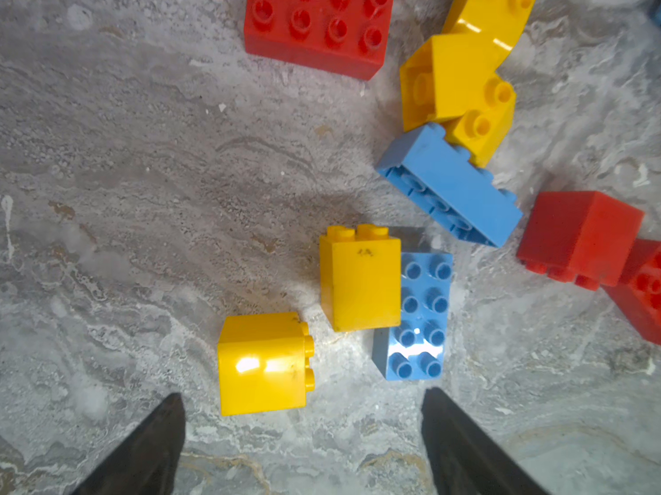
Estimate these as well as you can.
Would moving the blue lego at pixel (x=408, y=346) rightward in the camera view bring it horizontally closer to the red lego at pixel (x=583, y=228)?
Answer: Yes
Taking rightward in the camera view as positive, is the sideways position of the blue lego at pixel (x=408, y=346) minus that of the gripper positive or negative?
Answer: Positive
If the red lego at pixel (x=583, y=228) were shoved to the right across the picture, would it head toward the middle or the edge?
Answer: The edge
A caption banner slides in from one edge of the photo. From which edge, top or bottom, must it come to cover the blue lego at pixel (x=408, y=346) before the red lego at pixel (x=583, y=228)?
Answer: Bottom
